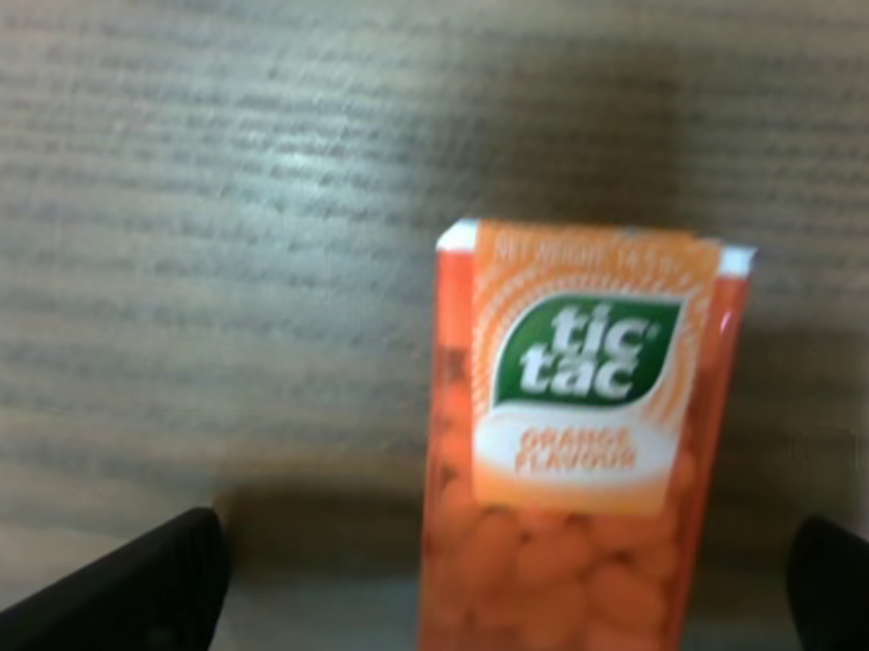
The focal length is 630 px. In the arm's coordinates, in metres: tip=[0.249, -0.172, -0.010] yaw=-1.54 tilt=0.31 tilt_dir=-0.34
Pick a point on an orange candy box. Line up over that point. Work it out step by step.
Orange candy box: pixel (579, 478)
Spot straight below the gripper: (496, 555)
Gap right in the picture ≈ 0.008 m
Gap up in the picture ≈ 0.024 m
Picture right, in the arm's axes = (cos(yaw), sin(yaw)) = (cos(-1.54), sin(-1.54)) = (0.031, -1.000)
Picture up, in the arm's axes = (-sin(yaw), cos(yaw)) = (1.000, 0.031)
Move = gap right · picture right + gap up · picture up = 0.008 · (0.031, -1.000) + 0.024 · (1.000, 0.031) = (0.024, -0.007) m
Goal = tip + move = (0.249, -0.172) + (0.024, -0.007) = (0.273, -0.179) m
Length of the move = √(0.024² + (-0.007)²) = 0.025 m
Lined up already (within 0.02 m)? 0.025 ≥ 0.02, so no
